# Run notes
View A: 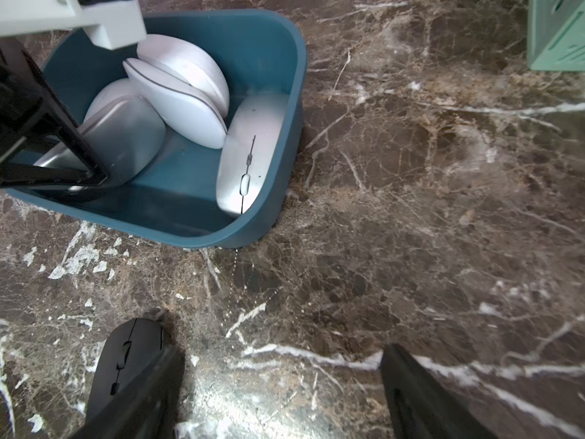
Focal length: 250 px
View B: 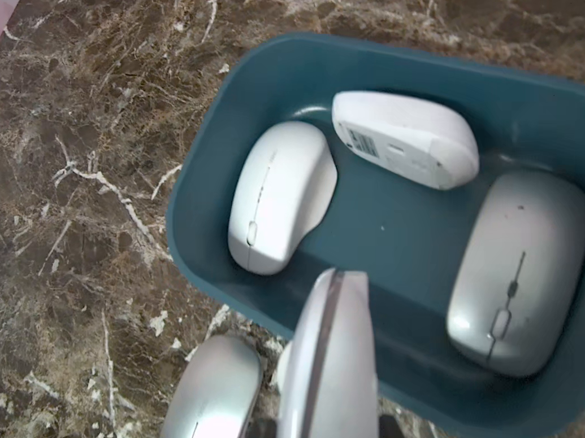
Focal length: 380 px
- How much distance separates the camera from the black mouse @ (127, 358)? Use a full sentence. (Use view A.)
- Measured from the camera, the black mouse @ (127, 358) is 16.8 centimeters away.
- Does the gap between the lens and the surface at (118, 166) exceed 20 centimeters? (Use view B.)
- yes
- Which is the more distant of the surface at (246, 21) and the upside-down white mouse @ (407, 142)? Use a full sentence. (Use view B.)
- Looking at the surface at (246, 21) and the upside-down white mouse @ (407, 142), the one further back is the surface at (246, 21).
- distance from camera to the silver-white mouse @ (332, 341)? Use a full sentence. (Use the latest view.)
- Seen from the camera, the silver-white mouse @ (332, 341) lies at a depth of 7.5 centimeters.
